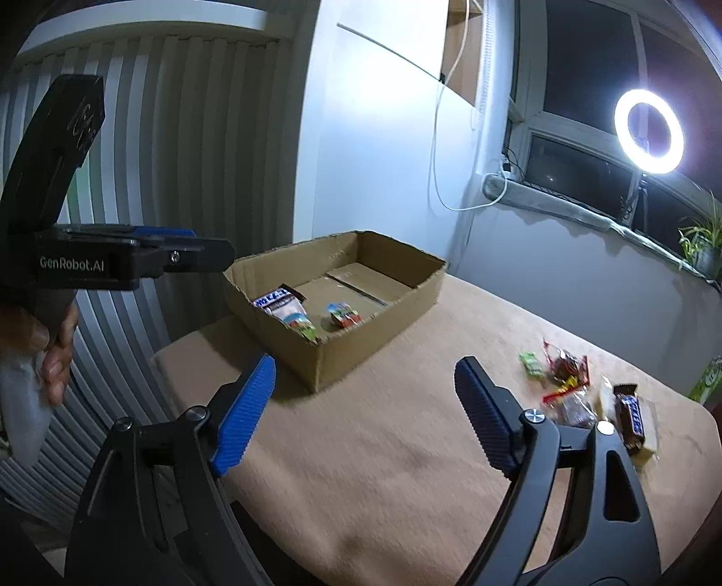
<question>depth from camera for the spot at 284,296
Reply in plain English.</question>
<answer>It's about 12.4 in away.</answer>
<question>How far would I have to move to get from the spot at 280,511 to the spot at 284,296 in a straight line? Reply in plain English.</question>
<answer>I get 9.1 in.</answer>
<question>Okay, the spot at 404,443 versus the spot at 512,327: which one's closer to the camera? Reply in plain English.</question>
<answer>The nearer one is the spot at 404,443.</answer>
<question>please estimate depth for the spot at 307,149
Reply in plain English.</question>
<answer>Depth: 12.4 in.</answer>
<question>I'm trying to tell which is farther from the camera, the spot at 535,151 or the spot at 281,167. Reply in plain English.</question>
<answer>The spot at 535,151, it's more distant.</answer>
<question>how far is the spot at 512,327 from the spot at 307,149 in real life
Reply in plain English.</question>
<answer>~14.7 in</answer>
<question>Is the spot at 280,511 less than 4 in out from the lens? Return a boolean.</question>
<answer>false</answer>
